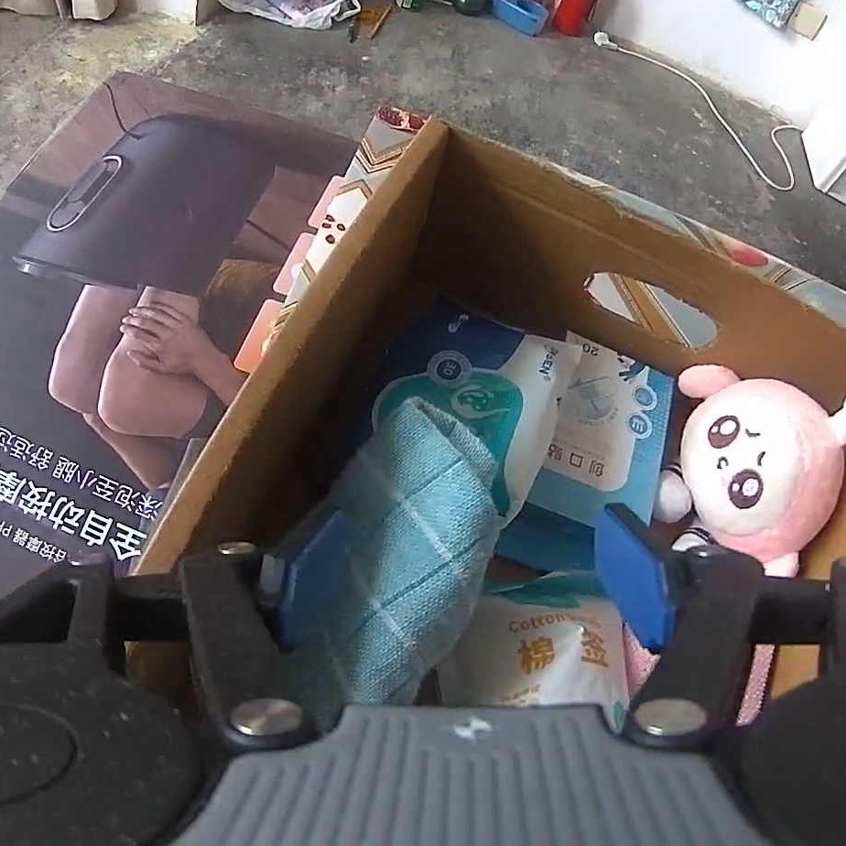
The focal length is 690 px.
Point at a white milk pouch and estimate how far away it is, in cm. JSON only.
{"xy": [496, 375], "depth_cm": 31.0}
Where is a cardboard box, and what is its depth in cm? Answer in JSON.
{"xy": [475, 219], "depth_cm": 33.6}
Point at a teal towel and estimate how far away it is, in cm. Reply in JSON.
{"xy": [419, 525], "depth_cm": 23.0}
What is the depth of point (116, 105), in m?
0.468
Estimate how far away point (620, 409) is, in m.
0.349
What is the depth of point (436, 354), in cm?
32.0
